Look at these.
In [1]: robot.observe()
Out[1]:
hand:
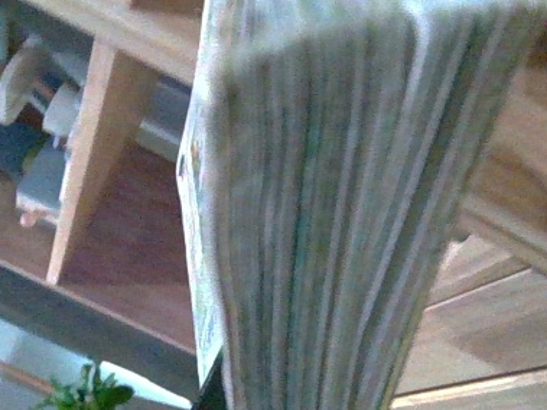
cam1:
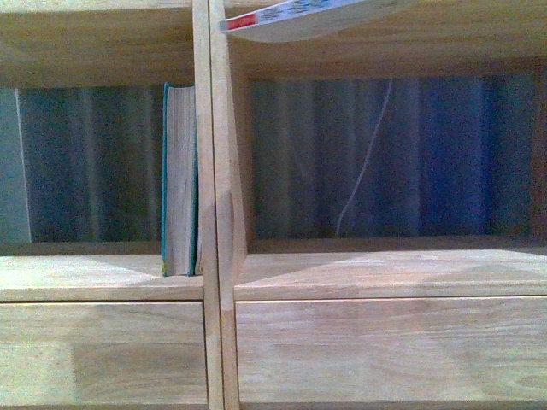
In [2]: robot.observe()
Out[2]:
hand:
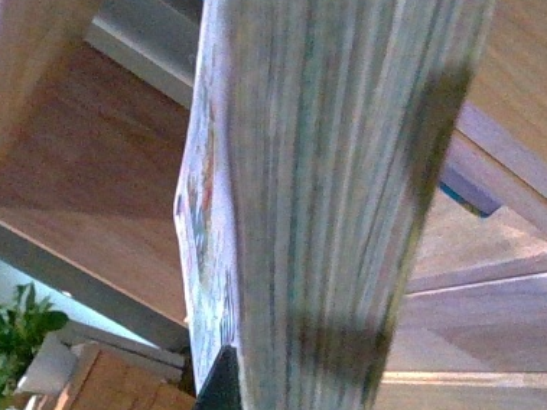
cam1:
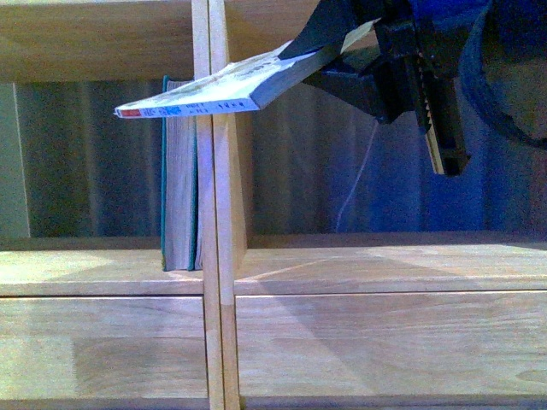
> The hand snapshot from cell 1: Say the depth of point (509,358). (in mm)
598
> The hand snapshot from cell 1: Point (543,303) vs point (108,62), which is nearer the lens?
point (108,62)
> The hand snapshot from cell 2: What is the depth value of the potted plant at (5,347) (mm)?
1338
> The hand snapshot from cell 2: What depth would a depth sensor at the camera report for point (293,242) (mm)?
63
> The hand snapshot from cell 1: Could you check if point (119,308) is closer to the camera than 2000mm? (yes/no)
yes
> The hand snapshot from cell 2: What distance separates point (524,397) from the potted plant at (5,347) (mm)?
1209
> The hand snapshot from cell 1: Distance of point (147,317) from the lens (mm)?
859
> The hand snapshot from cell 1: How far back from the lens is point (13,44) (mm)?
558
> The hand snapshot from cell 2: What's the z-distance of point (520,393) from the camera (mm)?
530
